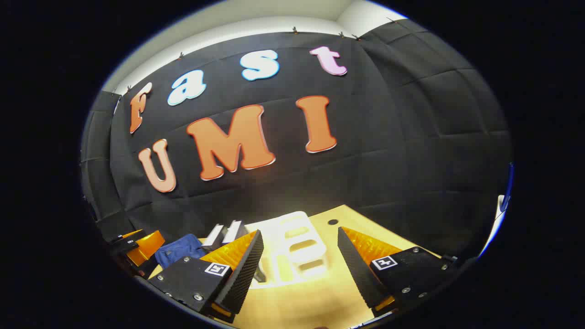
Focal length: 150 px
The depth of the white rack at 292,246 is 366 millimetres.
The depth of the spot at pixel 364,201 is 828 millimetres.
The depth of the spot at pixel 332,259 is 413 millimetres.
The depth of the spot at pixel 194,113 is 534 millimetres.
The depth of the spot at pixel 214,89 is 531 millimetres.
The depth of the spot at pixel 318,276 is 325 millimetres.
